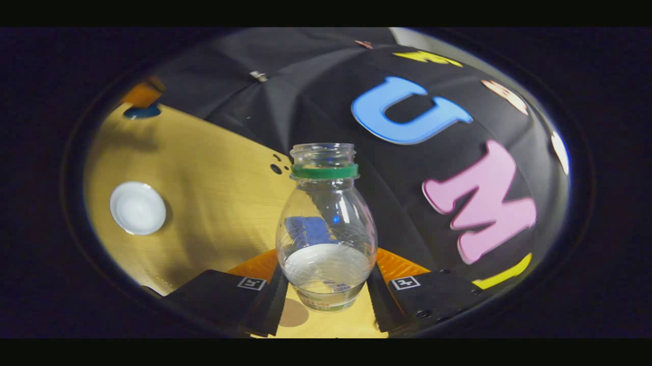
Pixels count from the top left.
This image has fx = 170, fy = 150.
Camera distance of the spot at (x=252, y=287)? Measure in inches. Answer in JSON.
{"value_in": 2.5}
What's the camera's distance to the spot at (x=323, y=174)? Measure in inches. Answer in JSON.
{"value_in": 3.2}
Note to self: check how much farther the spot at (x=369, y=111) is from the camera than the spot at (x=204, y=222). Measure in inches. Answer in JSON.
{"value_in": 10.1}
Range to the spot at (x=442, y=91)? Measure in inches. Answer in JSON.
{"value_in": 13.9}
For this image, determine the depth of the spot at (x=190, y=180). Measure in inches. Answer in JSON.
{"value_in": 8.7}
